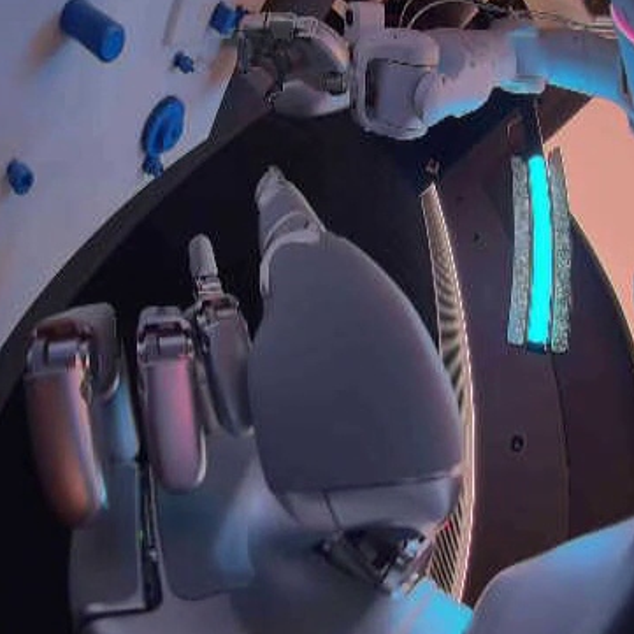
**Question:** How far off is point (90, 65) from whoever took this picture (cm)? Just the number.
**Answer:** 6.1

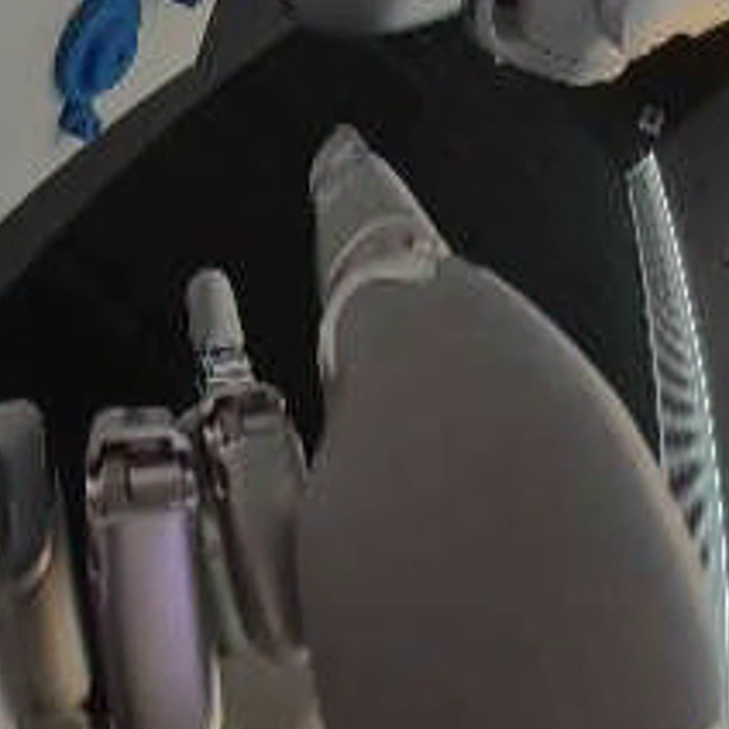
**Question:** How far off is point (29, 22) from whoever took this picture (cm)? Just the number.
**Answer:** 15.5

